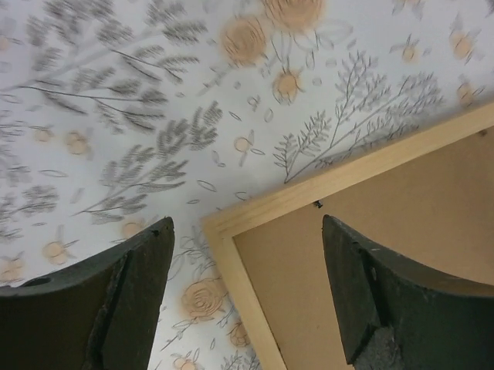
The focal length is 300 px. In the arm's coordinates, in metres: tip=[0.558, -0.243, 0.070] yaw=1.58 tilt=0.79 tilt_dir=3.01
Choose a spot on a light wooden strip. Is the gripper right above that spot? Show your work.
Light wooden strip: pixel (258, 211)
Spot straight below the gripper: (239, 211)
Gap right in the picture ≈ 0.012 m
Gap up in the picture ≈ 0.000 m
Picture right, in the arm's axes = (cos(yaw), sin(yaw)) = (cos(1.58), sin(1.58)) = (-0.009, 1.000)
Picture up, in the arm's axes = (-sin(yaw), cos(yaw)) = (-1.000, -0.009)
Move = gap right * picture right + gap up * picture up = 0.012 * (-0.009, 1.000) + 0.000 * (-1.000, -0.009) = (0.000, 0.012) m
Goal = tip + move = (0.558, -0.243) + (0.000, 0.012) = (0.558, -0.231) m
Distance to move = sqrt(0.000^2 + 0.012^2) = 0.012 m
Lined up (within 0.02 m)? 0.012 < 0.02, so yes
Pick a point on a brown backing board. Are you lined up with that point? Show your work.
Brown backing board: pixel (428, 208)
Spot straight below the gripper: (239, 211)
Gap right in the picture ≈ 0.139 m
Gap up in the picture ≈ -0.003 m
Picture right, in the arm's axes = (cos(yaw), sin(yaw)) = (cos(1.58), sin(1.58)) = (-0.009, 1.000)
Picture up, in the arm's axes = (-sin(yaw), cos(yaw)) = (-1.000, -0.009)
Move = gap right * picture right + gap up * picture up = 0.139 * (-0.009, 1.000) + (-0.003) * (-1.000, -0.009) = (0.002, 0.139) m
Goal = tip + move = (0.558, -0.243) + (0.002, 0.139) = (0.560, -0.104) m
Distance to move = sqrt(0.002^2 + 0.139^2) = 0.139 m
Lined up (within 0.02 m)? 0.139 >= 0.02, so no
